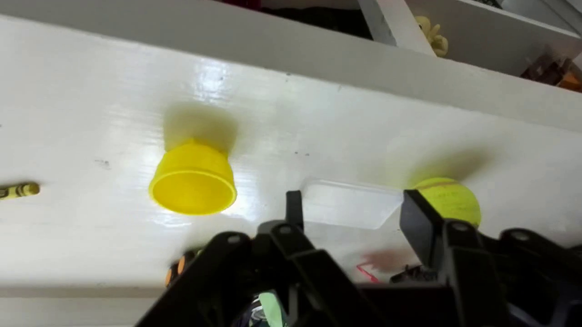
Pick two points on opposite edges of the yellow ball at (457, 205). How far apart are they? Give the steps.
Real size ≈ 5.4 cm
Edges: (430, 178), (478, 225)
Size in pixels = √((478 − 430)² + (225 − 178)²) = 67 px
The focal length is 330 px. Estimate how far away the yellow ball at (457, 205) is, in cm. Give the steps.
Depth = focal length × real size / size in pixels = 330 × 5.4 / 67 = 26.6 cm
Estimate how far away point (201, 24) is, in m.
0.200
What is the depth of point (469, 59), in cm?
66.5
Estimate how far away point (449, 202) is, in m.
0.273
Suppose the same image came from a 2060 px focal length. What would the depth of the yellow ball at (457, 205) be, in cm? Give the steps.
Depth = focal length × real size / size in pixels = 2060 × 5.4 / 67 = 166.0 cm
